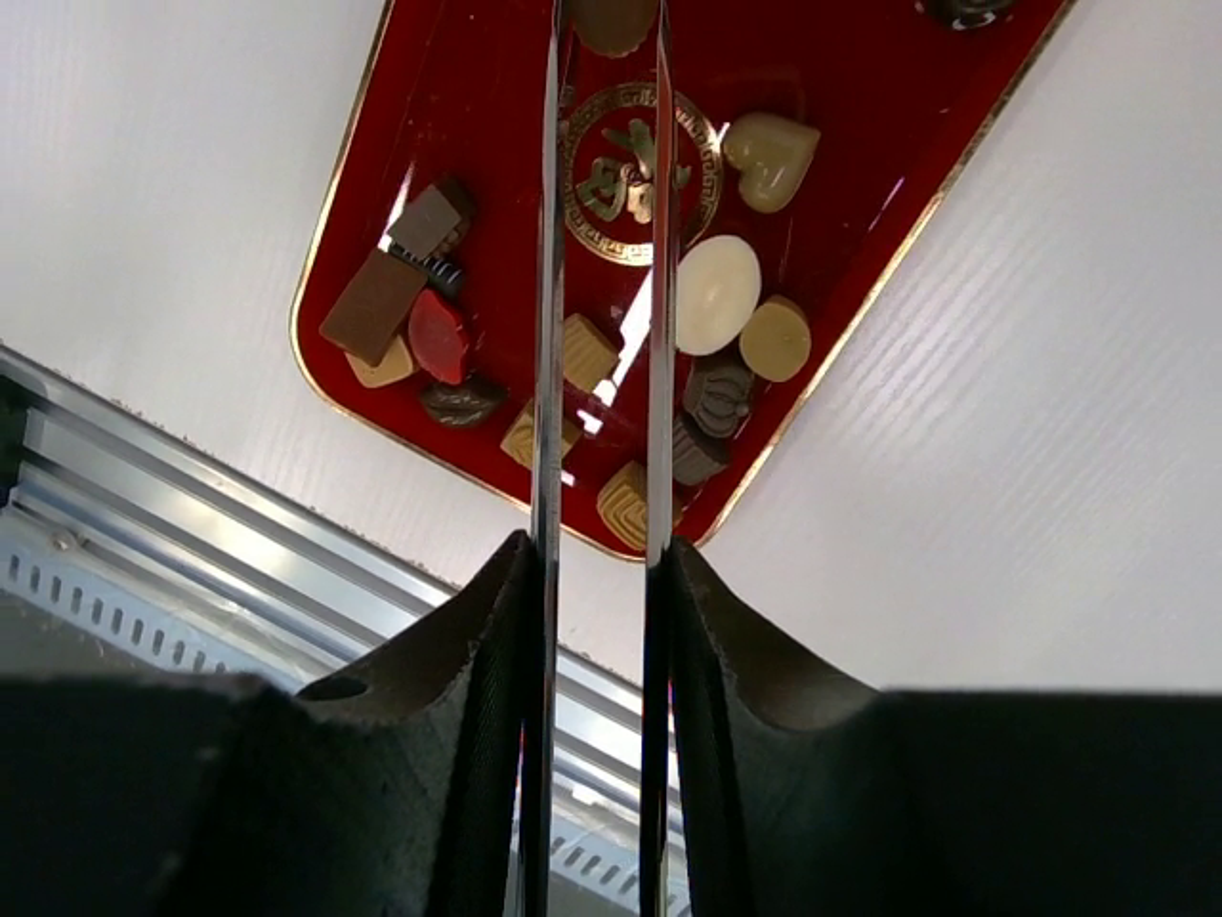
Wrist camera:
Query: What's the depth to the chocolate @ (x=363, y=323)?
(A) 10 inches
(B) 18 inches
Result: (A)
Query: What's the depth to the dark red tray?
(A) 3 inches
(B) 5 inches
(C) 8 inches
Result: (C)
Query: What's the depth to the brown block @ (x=434, y=220)?
(A) 9 inches
(B) 4 inches
Result: (A)
Query: Please estimate the real-world length of the brown block @ (x=434, y=220), taking its longest visible dimension.
(A) 3 inches
(B) 2 inches
(C) 1 inch
(D) 5 inches
Result: (C)
Query: Planning a pinch grasp: is the chocolate @ (x=363, y=323) narrower than the 1.7 inches finger gap?
(A) Yes
(B) No
Result: (A)
Query: Could a parallel gripper set to 1.3 inches close around the brown block @ (x=434, y=220)?
(A) Yes
(B) No
Result: (A)
